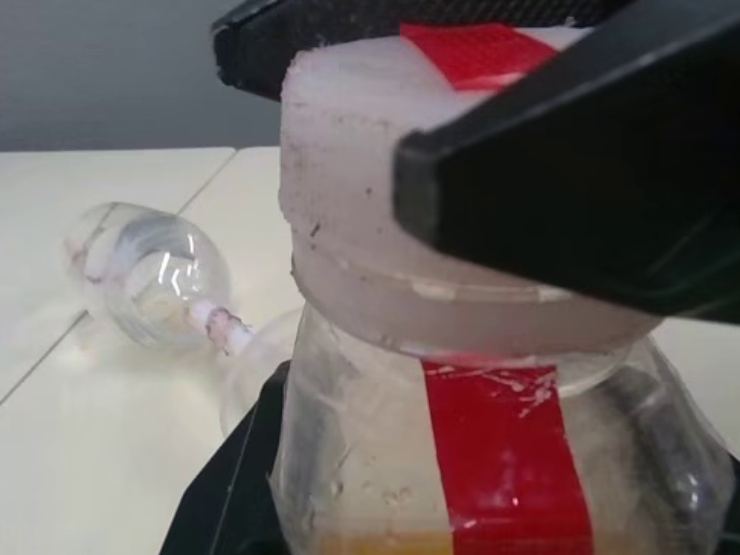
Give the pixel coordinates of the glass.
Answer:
(156, 272)

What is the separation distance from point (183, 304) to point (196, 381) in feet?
0.13

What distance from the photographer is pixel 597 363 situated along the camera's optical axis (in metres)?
0.06

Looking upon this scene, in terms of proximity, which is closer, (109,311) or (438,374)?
(438,374)

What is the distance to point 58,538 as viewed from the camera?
0.23 metres

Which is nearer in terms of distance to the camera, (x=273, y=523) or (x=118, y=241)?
(x=273, y=523)

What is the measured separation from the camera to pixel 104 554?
0.22 meters

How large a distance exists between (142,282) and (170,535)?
24.4 cm

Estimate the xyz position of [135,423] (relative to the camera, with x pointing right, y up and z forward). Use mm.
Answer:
(-108, -67, 278)

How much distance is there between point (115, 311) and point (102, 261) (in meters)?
0.03

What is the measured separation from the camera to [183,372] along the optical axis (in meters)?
0.31

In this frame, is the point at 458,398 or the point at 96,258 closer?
the point at 458,398

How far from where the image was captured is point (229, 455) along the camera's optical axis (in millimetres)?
68

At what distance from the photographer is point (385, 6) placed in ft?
0.24

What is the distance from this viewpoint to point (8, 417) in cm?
29.1

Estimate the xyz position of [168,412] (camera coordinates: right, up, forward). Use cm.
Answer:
(-9.3, -6.3, 28.2)

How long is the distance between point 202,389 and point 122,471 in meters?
0.05

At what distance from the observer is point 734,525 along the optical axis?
5.7cm
